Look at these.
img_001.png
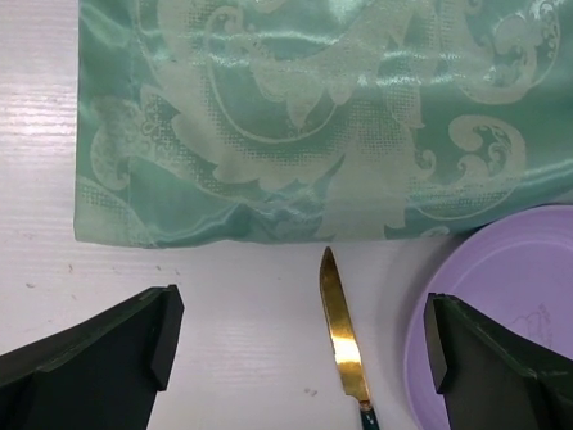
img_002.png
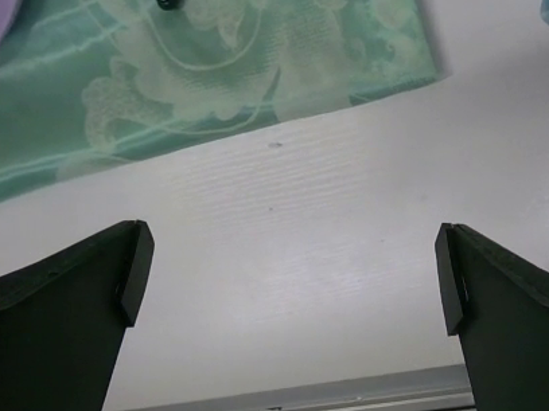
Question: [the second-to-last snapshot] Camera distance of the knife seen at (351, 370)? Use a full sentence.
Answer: The scene depth at the knife seen at (351, 370) is 33.6 cm.

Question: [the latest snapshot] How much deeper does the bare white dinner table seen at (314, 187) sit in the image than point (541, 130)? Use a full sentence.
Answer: Relative to the camera, the bare white dinner table seen at (314, 187) is deeper than point (541, 130) by 5.3 cm.

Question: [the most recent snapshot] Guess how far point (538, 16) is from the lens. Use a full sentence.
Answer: The picture puts point (538, 16) at a depth of 26.9 cm.

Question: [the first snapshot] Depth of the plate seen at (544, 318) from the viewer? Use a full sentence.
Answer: The distance from the camera to the plate seen at (544, 318) comes out to 34.5 cm.

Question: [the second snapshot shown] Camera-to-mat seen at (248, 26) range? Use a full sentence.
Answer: Seen from the camera, the mat seen at (248, 26) lies at a depth of 31.1 cm.

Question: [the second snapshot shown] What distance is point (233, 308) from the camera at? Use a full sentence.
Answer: The range from the camera to point (233, 308) is 39.1 cm.

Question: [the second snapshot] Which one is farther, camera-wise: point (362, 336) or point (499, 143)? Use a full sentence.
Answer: Of point (362, 336) and point (499, 143), the camera is farther from point (362, 336).

